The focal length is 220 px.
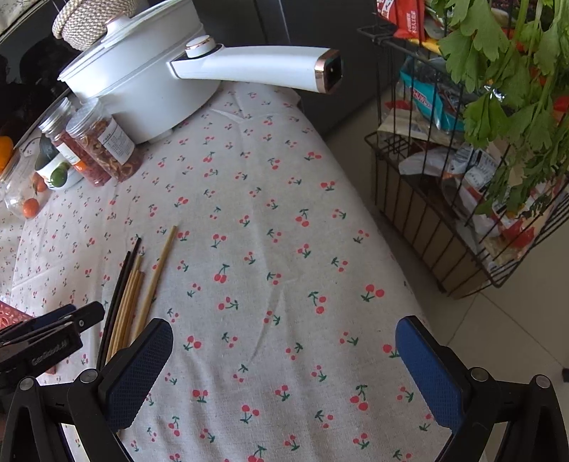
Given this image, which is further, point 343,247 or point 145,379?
point 343,247

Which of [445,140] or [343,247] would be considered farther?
[445,140]

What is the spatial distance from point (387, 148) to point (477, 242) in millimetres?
196

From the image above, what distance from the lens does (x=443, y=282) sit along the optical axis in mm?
399

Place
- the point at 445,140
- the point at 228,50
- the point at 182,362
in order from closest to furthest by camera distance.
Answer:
1. the point at 182,362
2. the point at 228,50
3. the point at 445,140

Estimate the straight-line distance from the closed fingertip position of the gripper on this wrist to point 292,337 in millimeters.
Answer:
65

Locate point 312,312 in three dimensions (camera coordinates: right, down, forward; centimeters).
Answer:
(1.9, 5.4, 18.8)

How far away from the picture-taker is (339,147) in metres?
0.669

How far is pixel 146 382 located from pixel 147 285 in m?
0.180

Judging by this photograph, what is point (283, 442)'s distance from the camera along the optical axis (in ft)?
0.472

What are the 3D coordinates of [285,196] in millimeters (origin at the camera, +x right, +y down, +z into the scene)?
(0, -40, 246)

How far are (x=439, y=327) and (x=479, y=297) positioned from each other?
0.385 ft

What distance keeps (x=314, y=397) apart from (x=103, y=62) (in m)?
0.397

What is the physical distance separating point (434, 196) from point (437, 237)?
0.064m

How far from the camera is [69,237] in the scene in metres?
0.295

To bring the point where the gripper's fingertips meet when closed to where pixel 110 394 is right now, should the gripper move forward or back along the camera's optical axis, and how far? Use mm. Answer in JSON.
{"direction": "back", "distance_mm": 76}

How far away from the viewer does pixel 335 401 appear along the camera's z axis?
153 millimetres

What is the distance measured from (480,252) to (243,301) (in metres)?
0.292

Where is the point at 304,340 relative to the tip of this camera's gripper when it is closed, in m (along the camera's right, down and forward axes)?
(0.013, 0.037, 0.051)

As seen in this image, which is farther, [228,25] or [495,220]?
[228,25]

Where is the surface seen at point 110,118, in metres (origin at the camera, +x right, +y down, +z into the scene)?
(-0.224, -0.154, 0.256)

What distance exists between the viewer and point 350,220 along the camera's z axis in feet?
0.714

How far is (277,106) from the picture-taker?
0.318 m

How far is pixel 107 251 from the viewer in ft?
0.871

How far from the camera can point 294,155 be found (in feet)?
0.880

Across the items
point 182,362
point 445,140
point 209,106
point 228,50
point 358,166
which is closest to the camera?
point 182,362

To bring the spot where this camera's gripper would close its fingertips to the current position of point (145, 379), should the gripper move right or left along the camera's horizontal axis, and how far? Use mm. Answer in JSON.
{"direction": "left", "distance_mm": 52}
